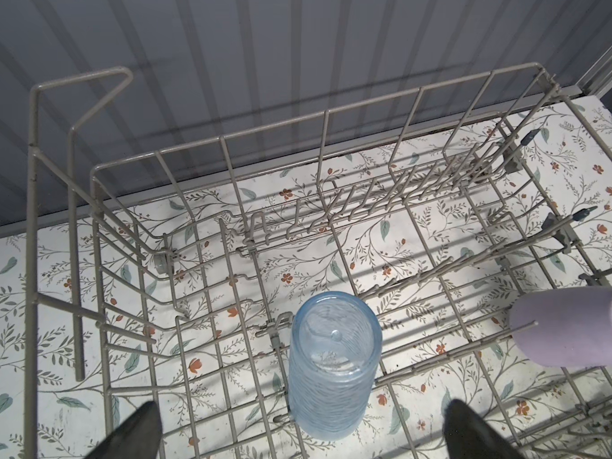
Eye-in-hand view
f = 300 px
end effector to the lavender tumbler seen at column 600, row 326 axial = 0.139 metres
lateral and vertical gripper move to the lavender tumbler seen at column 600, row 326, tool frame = right 0.257 metres, then down 0.088 metres
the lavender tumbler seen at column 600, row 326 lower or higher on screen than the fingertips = higher
